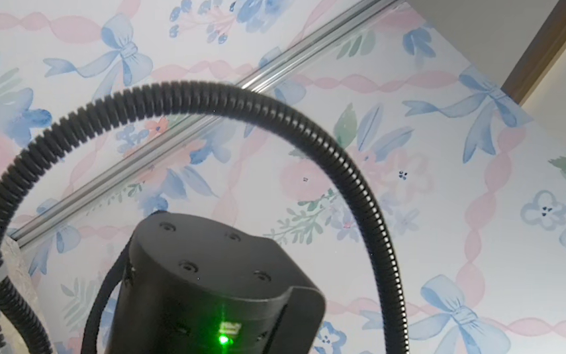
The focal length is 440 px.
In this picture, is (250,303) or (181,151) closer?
(250,303)

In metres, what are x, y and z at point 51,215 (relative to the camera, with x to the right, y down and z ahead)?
(-0.503, 0.069, 0.891)

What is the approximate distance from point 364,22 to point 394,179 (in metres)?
0.34

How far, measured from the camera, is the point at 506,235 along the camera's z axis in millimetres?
888

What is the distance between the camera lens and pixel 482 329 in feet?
2.69

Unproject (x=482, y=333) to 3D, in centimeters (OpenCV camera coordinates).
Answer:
(30.2, 24.2, 81.9)

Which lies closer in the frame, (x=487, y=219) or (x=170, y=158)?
(x=487, y=219)

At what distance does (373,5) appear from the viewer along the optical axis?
1085 mm

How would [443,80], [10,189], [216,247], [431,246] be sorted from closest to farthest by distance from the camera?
[10,189] → [216,247] → [431,246] → [443,80]

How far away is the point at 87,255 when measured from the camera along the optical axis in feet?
2.90

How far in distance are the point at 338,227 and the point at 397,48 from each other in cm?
37.4

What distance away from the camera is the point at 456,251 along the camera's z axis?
2.883 feet

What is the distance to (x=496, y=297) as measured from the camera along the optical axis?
2.765 feet

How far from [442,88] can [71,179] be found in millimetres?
739

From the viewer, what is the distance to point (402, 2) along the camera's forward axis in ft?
3.65

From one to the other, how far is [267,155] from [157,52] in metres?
0.30

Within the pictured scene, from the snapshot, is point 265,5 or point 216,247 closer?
point 216,247

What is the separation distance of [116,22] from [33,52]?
0.14m

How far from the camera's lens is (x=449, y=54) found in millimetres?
1054

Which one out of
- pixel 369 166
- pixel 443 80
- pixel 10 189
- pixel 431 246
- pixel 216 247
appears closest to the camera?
pixel 10 189

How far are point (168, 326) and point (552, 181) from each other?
90.4 centimetres

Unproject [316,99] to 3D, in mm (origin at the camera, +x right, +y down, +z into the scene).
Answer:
(51, -140, 1029)

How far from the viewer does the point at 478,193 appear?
3.024 feet
